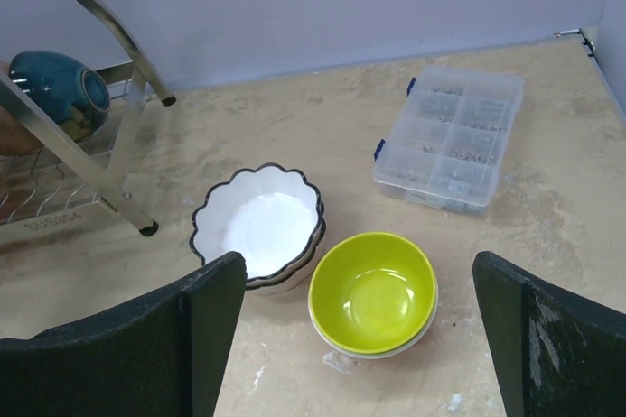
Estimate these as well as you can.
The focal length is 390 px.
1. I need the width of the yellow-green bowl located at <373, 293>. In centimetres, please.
approximately 11.4cm
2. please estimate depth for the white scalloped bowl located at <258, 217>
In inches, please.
approximately 17.8in
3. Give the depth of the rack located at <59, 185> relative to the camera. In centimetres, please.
approximately 57.8cm
